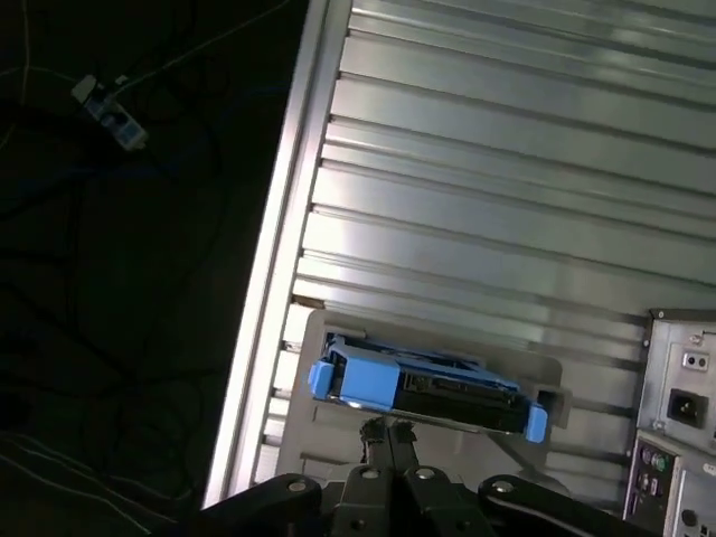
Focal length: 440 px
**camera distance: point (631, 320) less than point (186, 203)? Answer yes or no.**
yes

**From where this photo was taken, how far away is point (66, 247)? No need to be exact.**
approx. 1.19 metres

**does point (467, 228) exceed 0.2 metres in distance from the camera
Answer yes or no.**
yes

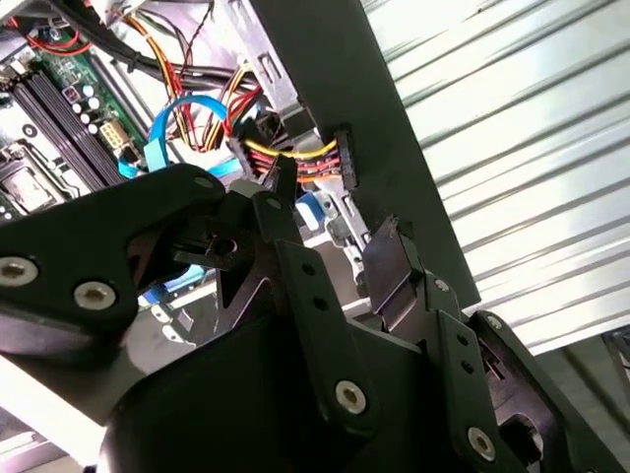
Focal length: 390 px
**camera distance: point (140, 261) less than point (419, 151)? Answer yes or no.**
yes

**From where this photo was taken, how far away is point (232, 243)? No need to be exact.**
approx. 0.11 metres

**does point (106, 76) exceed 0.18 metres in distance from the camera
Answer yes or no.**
yes

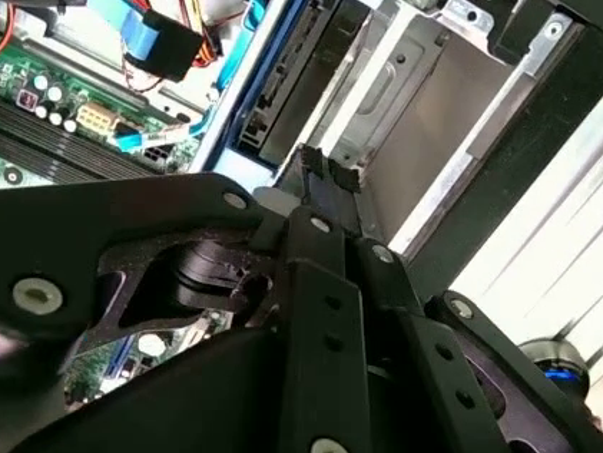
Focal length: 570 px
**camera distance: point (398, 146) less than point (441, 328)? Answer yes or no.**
no

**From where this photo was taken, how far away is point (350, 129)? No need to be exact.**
approx. 0.36 metres

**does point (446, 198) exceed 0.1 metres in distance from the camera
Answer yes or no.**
yes

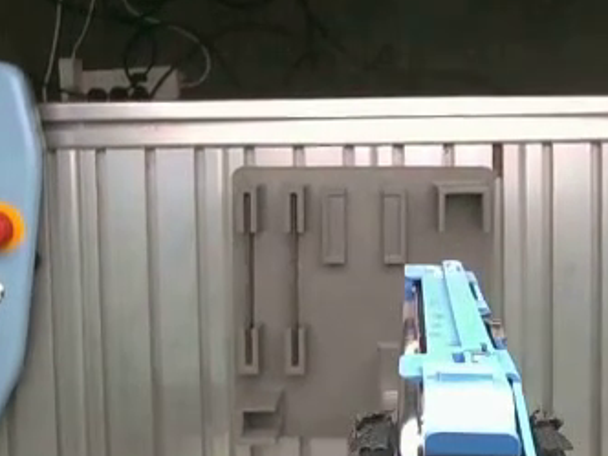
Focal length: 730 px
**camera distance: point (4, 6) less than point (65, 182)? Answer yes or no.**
no

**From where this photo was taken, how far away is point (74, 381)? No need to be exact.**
approx. 0.63 metres

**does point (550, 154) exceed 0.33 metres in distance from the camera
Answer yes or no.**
yes

